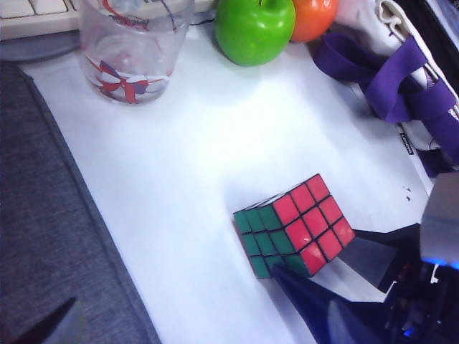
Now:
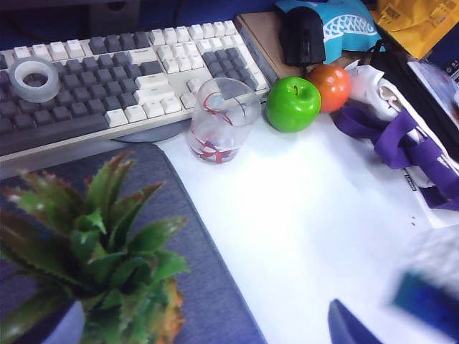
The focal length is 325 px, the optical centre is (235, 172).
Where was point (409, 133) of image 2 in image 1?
[413, 73]
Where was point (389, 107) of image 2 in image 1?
[390, 34]
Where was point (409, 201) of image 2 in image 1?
[405, 168]
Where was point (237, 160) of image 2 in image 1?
[165, 101]
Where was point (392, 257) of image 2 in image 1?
hidden
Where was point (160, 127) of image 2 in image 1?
[31, 39]
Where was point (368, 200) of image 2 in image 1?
[351, 165]
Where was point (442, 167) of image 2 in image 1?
[454, 122]
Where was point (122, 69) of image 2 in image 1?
out of view
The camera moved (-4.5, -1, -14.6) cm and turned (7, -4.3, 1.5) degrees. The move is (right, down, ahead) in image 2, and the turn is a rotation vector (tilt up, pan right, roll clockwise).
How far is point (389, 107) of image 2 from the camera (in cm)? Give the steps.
Same point in image 1: (390, 34)
Lens distortion: small
With the camera's turn undone = (390, 34) rotated by (-7, 4.3, -1.5) degrees = (410, 70)
Disparity in y = 70 - 107 = -37 px
Pixels from centre = 70 - 172 = -102 px
Depth = (focal length * move down - pixels from centre * move ahead) / disparity = (325 * (-1) - (-102) * (-14.6)) / (-37) = (-325 - 1489.2) / (-37) = -1814.2 / (-37) = 49.0 cm
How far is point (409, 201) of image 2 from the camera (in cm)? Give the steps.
Same point in image 1: (405, 168)
Lens distortion: small
With the camera's turn undone = (405, 168) rotated by (-7, 4.3, -1.5) degrees = (439, 204)
Disparity in x = 439 - 409 = 30 px
Pixels from centre = 439 - 235 = 204 px
Depth = (focal length * move right - pixels from centre * move ahead) / disparity = (325 * (-4.5) - 204 * (-14.6)) / 30 = (-1462.5 - (-2978.4)) / 30 = 1515.9 / 30 = 50.5 cm
